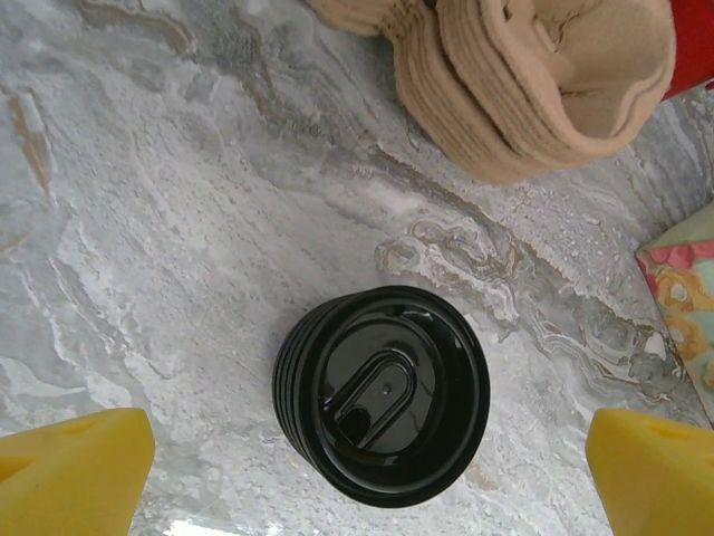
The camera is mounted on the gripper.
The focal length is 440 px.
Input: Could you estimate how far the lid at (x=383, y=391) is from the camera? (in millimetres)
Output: 203mm
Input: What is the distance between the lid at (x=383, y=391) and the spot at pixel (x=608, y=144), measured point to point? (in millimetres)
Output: 147mm
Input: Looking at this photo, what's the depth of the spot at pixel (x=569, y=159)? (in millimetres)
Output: 191mm
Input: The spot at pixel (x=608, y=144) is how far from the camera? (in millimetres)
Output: 187mm
